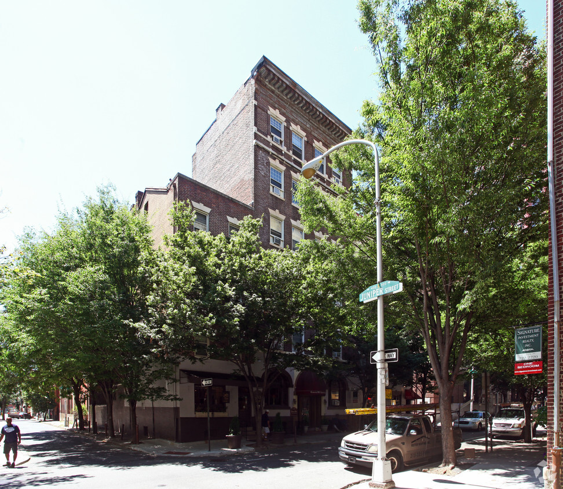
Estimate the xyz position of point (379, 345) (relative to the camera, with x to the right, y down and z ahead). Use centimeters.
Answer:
(248, 257, 1091)

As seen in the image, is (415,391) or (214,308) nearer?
(214,308)

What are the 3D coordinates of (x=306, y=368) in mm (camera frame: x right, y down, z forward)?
(1149, 5774, 20062)

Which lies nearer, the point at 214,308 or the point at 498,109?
the point at 498,109

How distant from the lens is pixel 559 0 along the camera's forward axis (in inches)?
376

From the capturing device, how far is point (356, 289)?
1530 cm

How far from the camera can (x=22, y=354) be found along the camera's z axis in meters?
22.0

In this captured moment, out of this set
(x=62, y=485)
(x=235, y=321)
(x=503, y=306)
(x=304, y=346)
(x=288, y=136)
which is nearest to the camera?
(x=62, y=485)

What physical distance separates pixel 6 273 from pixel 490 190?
569 inches

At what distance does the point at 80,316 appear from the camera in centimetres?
1820

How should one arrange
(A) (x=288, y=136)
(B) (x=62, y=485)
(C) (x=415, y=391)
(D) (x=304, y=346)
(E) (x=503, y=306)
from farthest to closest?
1. (C) (x=415, y=391)
2. (A) (x=288, y=136)
3. (D) (x=304, y=346)
4. (E) (x=503, y=306)
5. (B) (x=62, y=485)

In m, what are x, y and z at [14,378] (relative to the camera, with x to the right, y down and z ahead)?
(-19.81, 9.96, 31.91)

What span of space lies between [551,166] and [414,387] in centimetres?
3629

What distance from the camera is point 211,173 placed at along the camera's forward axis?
109 feet

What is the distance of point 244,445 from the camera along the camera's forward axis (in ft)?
64.7

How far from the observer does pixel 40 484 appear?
37.4 feet

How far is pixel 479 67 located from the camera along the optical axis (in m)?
11.4

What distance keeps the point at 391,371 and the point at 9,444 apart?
21323 mm

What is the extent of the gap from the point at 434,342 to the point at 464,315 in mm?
1985

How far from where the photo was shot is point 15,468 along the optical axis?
14.3 m

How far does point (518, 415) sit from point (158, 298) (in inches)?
847

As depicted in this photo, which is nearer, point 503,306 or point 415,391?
point 503,306

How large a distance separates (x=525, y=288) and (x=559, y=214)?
564 centimetres
